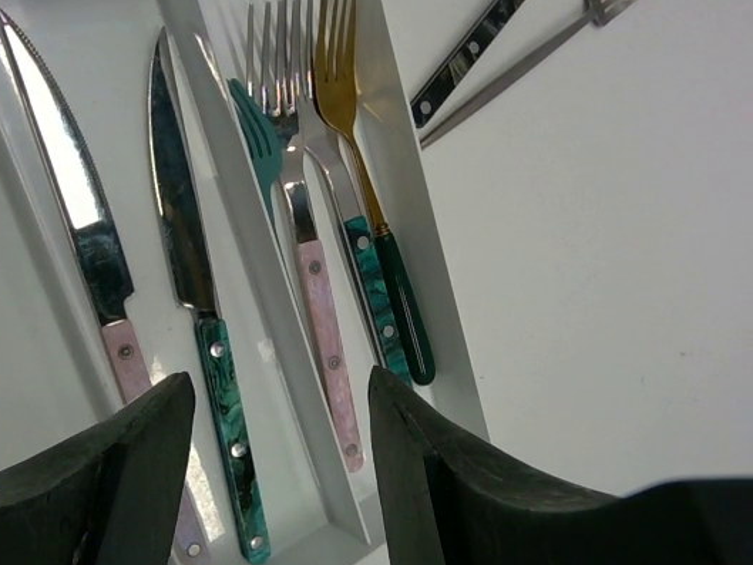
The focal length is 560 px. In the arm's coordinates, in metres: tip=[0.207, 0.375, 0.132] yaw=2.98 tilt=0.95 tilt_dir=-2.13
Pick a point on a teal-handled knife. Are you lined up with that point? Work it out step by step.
Teal-handled knife: at (184, 235)
Where the gripper would land, going straight down: (175, 351)
Error right in the picture ≈ 0.004 m
Error up in the picture ≈ 0.049 m
Picture right, in the arm's axes = (cos(yaw), sin(yaw)) = (cos(2.98), sin(2.98)) = (-0.987, 0.161)
Picture up, in the arm's axes = (-sin(yaw), cos(yaw)) = (-0.161, -0.987)
Move = error right × picture right + error up × picture up = 0.004 × (-0.987, 0.161) + 0.049 × (-0.161, -0.987) = (-0.012, -0.048) m
Goal = tip + move = (0.207, 0.375) + (-0.012, -0.048) = (0.195, 0.327) m
Distance to move = √((-0.012)² + (-0.048)²) = 0.049 m
Lined up (within 0.02 m)? 0.049 ≥ 0.02, so no
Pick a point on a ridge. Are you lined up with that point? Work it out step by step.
Ridge: at (255, 263)
Where the gripper would land, going straight down: (175, 351)
Error right in the picture ≈ 0.036 m
Error up in the picture ≈ 0.038 m
Picture right, in the arm's axes = (cos(yaw), sin(yaw)) = (cos(2.98), sin(2.98)) = (-0.987, 0.161)
Picture up, in the arm's axes = (-sin(yaw), cos(yaw)) = (-0.161, -0.987)
Move = error right × picture right + error up × picture up = 0.036 × (-0.987, 0.161) + 0.038 × (-0.161, -0.987) = (-0.042, -0.032) m
Goal = tip + move = (0.207, 0.375) + (-0.042, -0.032) = (0.165, 0.343) m
Distance to move = √((-0.042)² + (-0.032)²) = 0.053 m
Lined up (within 0.02 m)? 0.053 ≥ 0.02, so no
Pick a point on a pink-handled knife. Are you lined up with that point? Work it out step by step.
Pink-handled knife: at (77, 208)
Where the gripper would land, going straight down: (175, 351)
Error right in the picture ≈ -0.038 m
Error up in the picture ≈ 0.059 m
Picture right, in the arm's axes = (cos(yaw), sin(yaw)) = (cos(2.98), sin(2.98)) = (-0.987, 0.161)
Picture up, in the arm's axes = (-sin(yaw), cos(yaw)) = (-0.161, -0.987)
Move = error right × picture right + error up × picture up = -0.038 × (-0.987, 0.161) + 0.059 × (-0.161, -0.987) = (0.028, -0.064) m
Goal = tip + move = (0.207, 0.375) + (0.028, -0.064) = (0.235, 0.311) m
Distance to move = √(0.028² + (-0.064)²) = 0.070 m
Lined up (within 0.02 m)? 0.070 ≥ 0.02, so no
